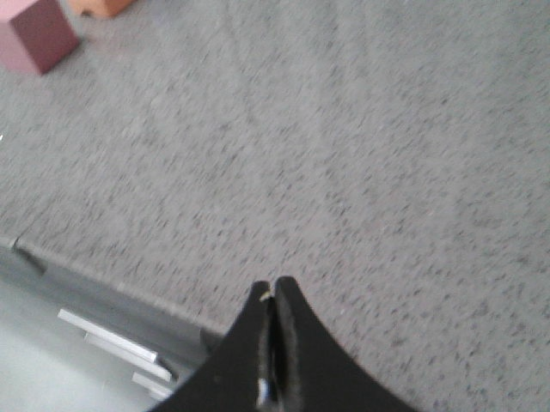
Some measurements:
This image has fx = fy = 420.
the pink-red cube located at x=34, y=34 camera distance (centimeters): 41.7
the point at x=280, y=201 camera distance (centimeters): 28.0
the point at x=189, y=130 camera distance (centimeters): 34.3
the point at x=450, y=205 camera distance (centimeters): 25.7
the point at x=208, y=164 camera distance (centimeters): 31.4
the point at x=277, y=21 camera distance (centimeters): 43.5
